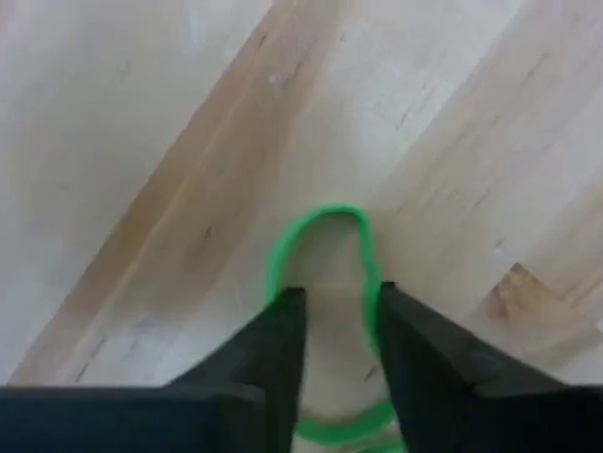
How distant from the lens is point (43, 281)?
9.3 centimetres

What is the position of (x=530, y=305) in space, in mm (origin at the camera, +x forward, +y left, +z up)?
(99, -56, -19)

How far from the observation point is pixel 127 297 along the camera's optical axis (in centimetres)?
9.4

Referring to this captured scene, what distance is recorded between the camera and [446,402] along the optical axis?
0.06 meters

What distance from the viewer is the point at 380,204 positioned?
0.300 ft

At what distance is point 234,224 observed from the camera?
91 mm

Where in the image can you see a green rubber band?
(323, 272)

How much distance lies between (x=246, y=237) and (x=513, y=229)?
62mm

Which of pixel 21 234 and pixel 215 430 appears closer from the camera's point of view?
pixel 215 430

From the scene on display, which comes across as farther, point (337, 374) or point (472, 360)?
point (337, 374)

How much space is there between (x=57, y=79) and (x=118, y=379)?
7.0cm

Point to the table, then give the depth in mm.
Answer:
(87, 164), 87 mm

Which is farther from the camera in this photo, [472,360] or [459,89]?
[459,89]

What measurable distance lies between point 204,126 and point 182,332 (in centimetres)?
4.8

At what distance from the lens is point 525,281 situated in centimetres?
9.7

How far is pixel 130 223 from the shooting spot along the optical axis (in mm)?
90

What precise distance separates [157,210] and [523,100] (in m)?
0.08

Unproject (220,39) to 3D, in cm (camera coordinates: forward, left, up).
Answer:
(8.2, 1.6, 3.8)

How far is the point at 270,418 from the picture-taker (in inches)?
2.30
